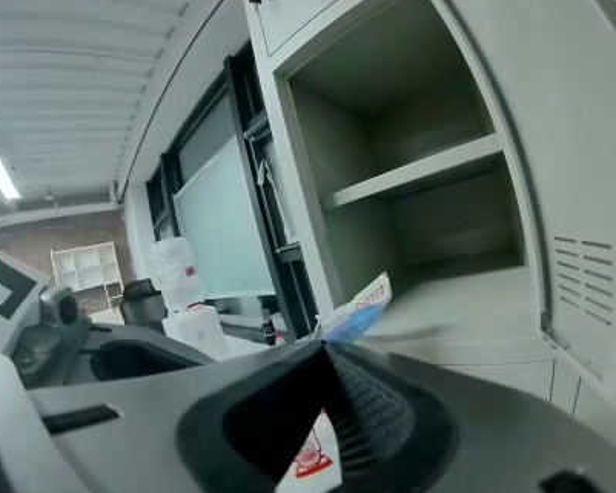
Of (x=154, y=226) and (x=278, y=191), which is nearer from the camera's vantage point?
(x=278, y=191)

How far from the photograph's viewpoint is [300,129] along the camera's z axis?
0.356 metres

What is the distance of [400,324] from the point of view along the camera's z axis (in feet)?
1.031

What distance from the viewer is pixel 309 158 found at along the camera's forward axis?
1.193 ft

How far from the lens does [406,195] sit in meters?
0.612

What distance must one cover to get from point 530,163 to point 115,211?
522.8 centimetres

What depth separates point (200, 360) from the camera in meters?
0.149

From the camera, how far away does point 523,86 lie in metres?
0.112

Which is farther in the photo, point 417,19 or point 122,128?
point 122,128

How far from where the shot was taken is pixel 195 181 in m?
2.245

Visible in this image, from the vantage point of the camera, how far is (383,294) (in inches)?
9.00

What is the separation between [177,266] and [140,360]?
1441mm

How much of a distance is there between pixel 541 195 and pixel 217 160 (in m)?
2.124

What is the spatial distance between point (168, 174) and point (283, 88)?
3.053 meters

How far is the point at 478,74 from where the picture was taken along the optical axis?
0.481 ft

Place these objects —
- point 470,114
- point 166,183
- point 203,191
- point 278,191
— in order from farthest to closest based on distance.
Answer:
1. point 166,183
2. point 203,191
3. point 278,191
4. point 470,114

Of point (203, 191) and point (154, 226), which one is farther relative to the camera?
point (154, 226)

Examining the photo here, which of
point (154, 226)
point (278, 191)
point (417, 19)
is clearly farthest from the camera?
point (154, 226)

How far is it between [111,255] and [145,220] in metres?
1.151

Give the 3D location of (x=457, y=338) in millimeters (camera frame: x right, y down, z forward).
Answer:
(169, 109, 230)

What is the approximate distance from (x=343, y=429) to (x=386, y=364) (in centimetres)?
4.1

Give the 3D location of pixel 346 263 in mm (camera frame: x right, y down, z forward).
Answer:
(65, 29, 392)

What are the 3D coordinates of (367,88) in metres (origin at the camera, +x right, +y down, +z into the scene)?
(0.129, -0.349, 0.436)
